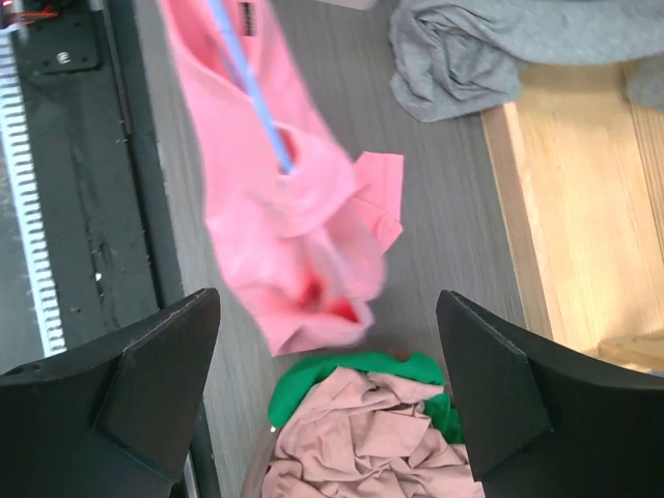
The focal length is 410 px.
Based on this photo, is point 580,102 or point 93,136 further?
point 580,102

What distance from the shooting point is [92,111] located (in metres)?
0.462

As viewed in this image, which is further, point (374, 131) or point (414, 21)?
point (374, 131)

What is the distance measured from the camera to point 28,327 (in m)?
0.444

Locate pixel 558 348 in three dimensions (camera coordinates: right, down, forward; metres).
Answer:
(0.049, 0.022, 0.088)

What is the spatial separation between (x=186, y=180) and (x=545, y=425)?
47.0 cm

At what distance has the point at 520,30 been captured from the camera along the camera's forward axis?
1.470 feet

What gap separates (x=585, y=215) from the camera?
1.794 feet

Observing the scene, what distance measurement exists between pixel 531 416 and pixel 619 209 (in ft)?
1.975

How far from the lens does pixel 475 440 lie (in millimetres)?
108

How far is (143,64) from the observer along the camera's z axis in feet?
1.573

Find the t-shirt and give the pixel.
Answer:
(280,208)

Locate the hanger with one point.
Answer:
(249, 83)

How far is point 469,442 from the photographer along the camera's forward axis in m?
0.114

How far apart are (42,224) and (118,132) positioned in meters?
0.134

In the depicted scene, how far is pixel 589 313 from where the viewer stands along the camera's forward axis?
0.543 meters

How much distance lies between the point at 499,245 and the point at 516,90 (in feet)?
0.627

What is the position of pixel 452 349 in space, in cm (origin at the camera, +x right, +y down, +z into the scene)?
(3.8, 3.2, 12.9)
